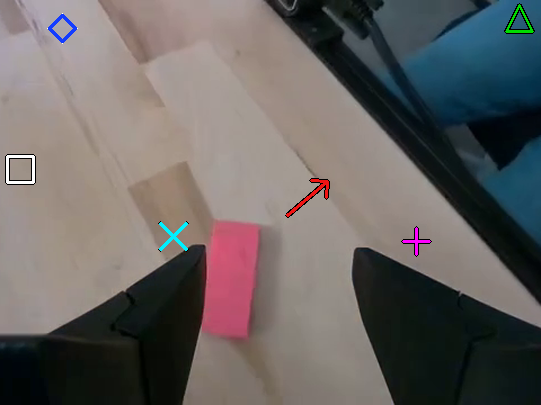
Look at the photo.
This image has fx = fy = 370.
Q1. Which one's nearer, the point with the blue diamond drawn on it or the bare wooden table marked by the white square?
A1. bare wooden table marked by the white square

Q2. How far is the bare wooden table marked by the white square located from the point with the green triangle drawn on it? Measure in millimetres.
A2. 740

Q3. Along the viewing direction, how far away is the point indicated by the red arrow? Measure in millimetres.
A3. 187

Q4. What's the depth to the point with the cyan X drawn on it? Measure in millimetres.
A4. 166

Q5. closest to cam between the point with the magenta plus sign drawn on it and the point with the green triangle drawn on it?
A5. point with the magenta plus sign drawn on it

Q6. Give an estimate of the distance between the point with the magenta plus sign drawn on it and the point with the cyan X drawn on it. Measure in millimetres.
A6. 115

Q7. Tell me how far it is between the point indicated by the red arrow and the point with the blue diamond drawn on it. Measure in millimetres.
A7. 186

